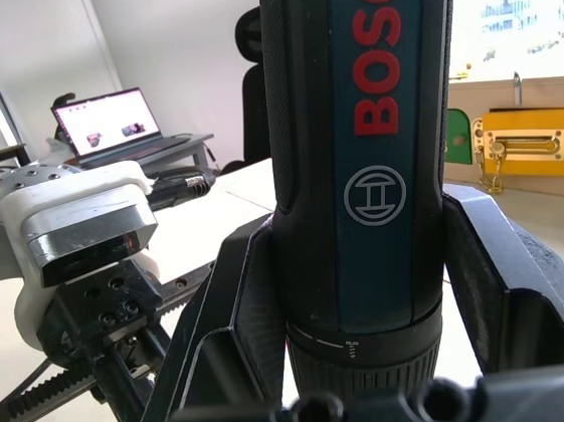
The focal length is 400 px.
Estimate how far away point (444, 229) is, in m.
0.08
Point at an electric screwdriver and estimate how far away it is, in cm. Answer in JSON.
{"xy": [356, 31], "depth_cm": 6.2}
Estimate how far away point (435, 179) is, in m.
0.07
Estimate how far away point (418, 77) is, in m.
0.07
